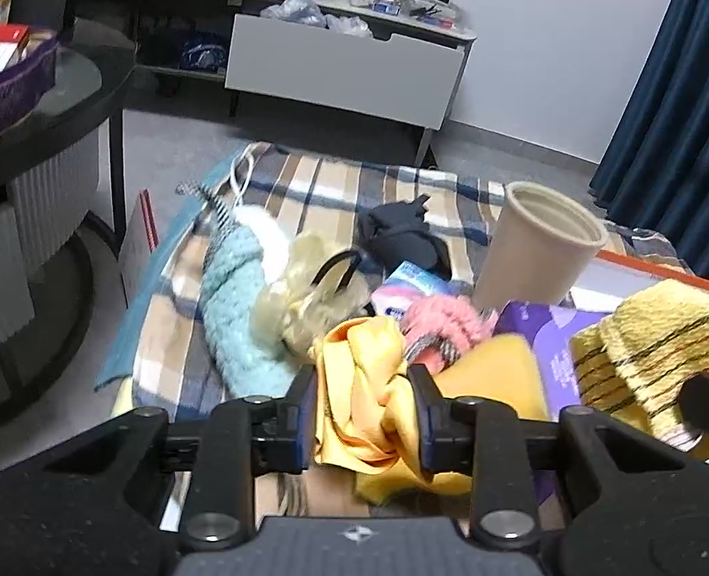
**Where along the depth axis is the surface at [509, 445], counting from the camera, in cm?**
8.2 cm

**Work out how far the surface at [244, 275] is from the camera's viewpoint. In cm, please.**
24.9 cm

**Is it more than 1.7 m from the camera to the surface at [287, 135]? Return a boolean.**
False

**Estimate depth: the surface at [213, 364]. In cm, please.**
26.3 cm

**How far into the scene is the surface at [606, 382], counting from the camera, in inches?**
5.6 in

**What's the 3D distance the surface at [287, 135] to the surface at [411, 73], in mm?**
385 mm

